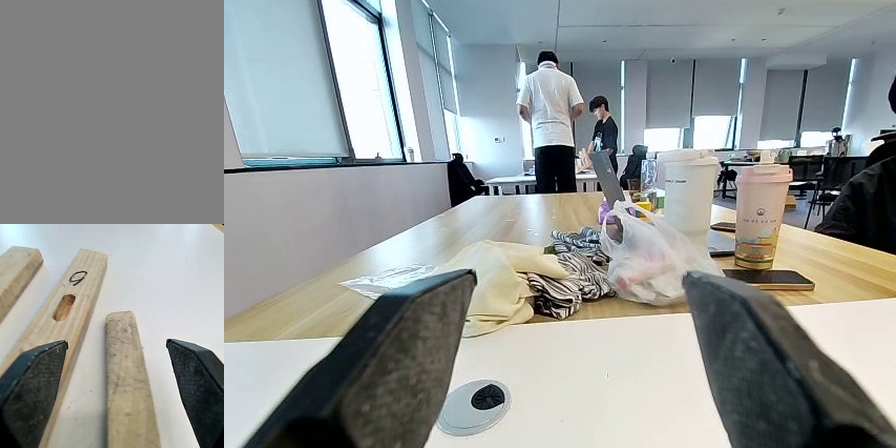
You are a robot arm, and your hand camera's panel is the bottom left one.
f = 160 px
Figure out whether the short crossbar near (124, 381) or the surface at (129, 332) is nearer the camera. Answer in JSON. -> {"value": "short crossbar near (124, 381)"}
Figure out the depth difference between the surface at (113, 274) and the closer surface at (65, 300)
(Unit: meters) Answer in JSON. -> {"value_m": 0.060}
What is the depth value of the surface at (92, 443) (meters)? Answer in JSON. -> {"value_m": 0.083}
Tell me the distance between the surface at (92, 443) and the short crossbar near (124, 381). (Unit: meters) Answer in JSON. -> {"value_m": 0.037}
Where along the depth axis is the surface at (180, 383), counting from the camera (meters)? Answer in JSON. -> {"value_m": 0.083}
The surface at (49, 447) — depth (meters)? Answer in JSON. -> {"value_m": 0.081}
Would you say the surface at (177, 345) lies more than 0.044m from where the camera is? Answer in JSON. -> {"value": true}
